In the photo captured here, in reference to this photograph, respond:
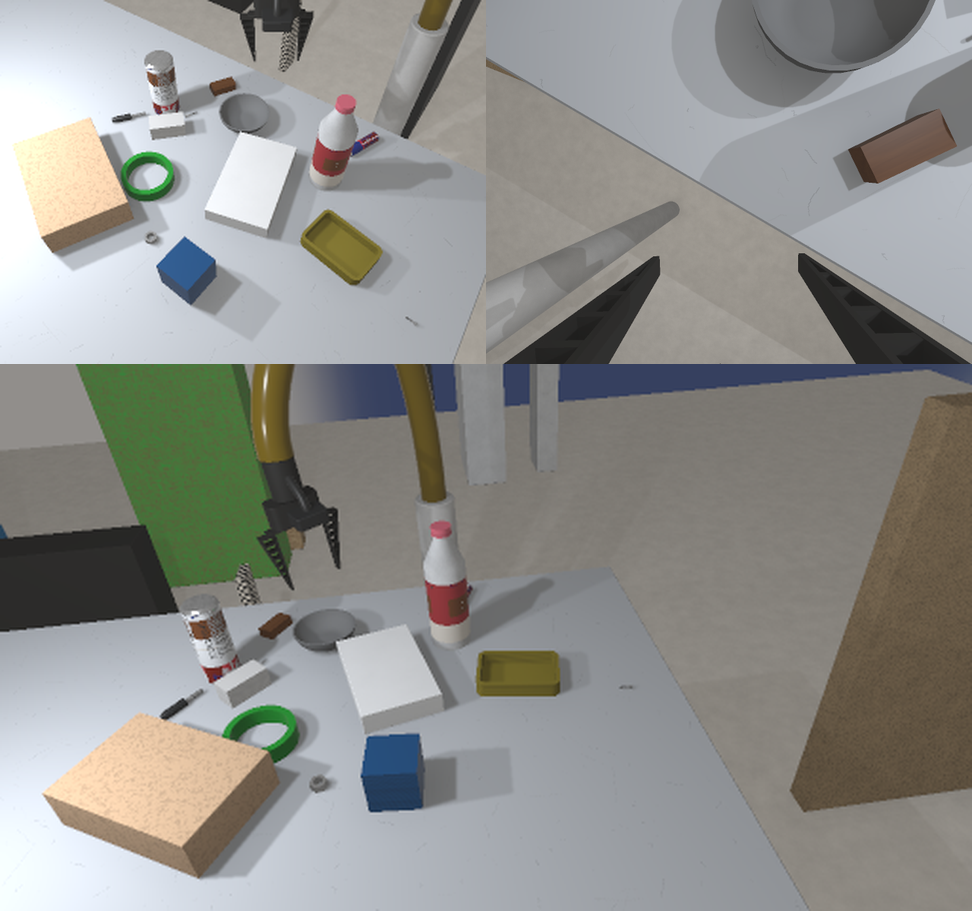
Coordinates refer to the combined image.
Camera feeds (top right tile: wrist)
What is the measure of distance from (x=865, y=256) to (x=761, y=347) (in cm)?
130.1

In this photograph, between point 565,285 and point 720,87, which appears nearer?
point 720,87

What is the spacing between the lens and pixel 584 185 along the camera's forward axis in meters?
1.144

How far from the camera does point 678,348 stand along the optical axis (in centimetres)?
116.9

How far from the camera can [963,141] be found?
0.145m

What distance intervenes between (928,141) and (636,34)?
21.1 centimetres

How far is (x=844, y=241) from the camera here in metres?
0.154

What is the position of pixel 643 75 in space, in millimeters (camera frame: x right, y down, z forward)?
(-63, -79, 155)

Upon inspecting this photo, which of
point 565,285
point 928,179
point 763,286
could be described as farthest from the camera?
point 763,286

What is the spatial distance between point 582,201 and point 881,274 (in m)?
1.351

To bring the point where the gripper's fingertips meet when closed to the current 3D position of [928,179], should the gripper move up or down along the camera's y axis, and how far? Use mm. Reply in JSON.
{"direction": "up", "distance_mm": 55}

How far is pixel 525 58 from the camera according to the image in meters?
0.160

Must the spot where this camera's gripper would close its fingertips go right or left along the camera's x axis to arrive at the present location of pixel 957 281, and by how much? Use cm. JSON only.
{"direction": "right", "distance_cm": 16.4}

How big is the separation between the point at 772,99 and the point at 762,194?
0.228 feet

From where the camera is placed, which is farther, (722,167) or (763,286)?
(763,286)

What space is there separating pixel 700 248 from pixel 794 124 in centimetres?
107.2

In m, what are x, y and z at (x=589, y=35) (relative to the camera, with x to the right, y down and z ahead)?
(-0.103, -0.108, 0.156)

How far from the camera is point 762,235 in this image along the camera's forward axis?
3.618 feet

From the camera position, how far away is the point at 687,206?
1117 millimetres

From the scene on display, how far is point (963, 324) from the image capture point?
15.2cm

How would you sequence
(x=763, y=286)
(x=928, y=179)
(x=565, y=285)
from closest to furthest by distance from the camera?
(x=928, y=179) → (x=565, y=285) → (x=763, y=286)

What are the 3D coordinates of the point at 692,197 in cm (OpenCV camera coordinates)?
(-19.1, 8.2, 111.2)

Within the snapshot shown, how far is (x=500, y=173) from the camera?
1.169m

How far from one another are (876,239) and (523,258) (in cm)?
168.7

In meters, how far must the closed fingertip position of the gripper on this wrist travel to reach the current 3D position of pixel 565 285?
0.424

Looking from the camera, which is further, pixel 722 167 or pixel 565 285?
pixel 565 285

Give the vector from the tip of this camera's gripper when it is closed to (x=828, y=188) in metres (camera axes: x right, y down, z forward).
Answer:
(0.072, -0.048, 0.015)
